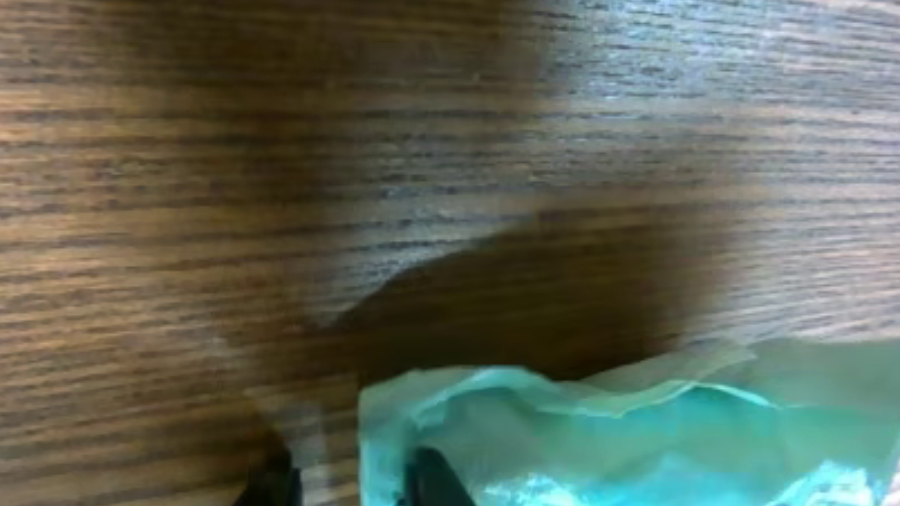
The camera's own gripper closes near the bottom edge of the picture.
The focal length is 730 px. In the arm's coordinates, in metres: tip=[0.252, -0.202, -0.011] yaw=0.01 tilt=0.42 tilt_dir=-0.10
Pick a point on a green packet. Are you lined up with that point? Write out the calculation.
Green packet: pixel (675, 478)
Spot straight below the gripper: (343, 481)
Error right in the image: about 0.038 m
Error up in the image: about 0.004 m
Image right, in the arm's axes = (cos(yaw), sin(yaw)) = (cos(0.01), sin(0.01)) = (1.000, 0.010)
Image up, in the arm's axes = (-sin(yaw), cos(yaw)) = (-0.010, 1.000)
Move = error right * image right + error up * image up = 0.038 * (1.000, 0.010) + 0.004 * (-0.010, 1.000) = (0.038, 0.004) m
Target = tip + move = (0.252, -0.202) + (0.038, 0.004) = (0.290, -0.198) m
Length of the move = sqrt(0.038^2 + 0.004^2) = 0.038 m
Lined up (within 0.02 m)? 0.038 >= 0.02, so no
